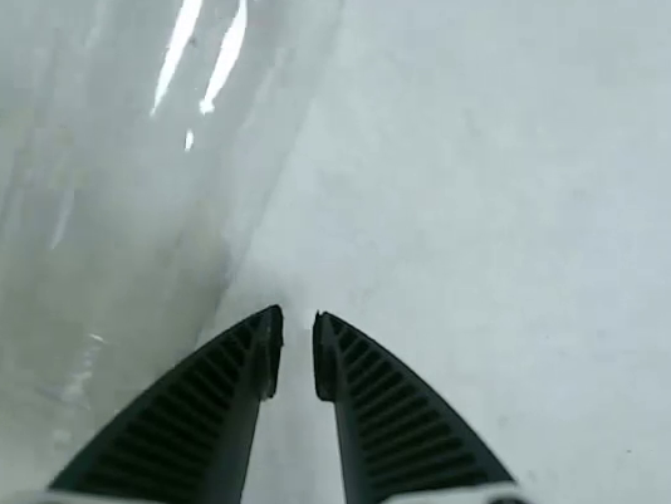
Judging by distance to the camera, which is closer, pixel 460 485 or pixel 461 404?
pixel 460 485

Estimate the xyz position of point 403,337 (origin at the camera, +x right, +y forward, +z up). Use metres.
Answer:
(0.020, 0.165, -0.025)

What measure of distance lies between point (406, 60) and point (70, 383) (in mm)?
123

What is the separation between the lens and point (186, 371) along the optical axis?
0.11 metres

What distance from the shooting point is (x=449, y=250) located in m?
0.16

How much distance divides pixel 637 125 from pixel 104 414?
6.62 inches

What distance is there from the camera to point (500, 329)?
16.8 cm

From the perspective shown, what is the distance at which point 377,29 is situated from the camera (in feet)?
0.49

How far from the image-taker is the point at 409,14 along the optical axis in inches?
5.91

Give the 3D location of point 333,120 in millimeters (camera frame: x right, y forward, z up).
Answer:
(-1, 154, 36)

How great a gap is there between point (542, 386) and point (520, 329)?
19 mm

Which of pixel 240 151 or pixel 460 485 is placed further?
pixel 240 151

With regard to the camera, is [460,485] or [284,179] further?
[284,179]

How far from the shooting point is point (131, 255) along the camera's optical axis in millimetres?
146

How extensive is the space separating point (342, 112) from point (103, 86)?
60 mm

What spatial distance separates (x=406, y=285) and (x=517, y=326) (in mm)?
36

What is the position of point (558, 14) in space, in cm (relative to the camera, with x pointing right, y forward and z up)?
(6.0, 15.7, 6.4)

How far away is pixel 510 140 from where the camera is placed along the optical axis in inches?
6.25

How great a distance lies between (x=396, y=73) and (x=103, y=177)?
0.263ft

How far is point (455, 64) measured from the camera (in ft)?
0.51

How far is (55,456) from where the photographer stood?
150 mm
